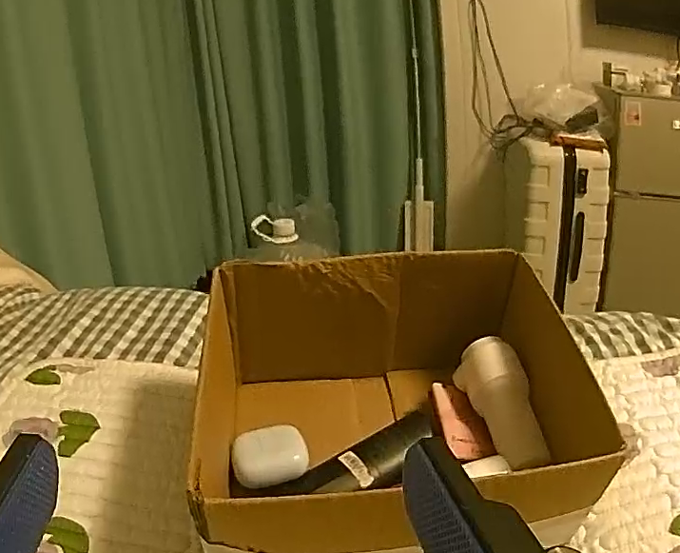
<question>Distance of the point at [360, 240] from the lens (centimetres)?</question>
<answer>230.8</answer>
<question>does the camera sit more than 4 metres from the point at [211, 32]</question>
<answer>No</answer>
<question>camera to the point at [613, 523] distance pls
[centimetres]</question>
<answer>32.8</answer>
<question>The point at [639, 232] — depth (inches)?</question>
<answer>65.0</answer>
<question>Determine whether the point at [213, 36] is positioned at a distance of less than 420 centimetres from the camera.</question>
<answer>Yes</answer>
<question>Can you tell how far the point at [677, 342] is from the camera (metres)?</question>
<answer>0.490</answer>
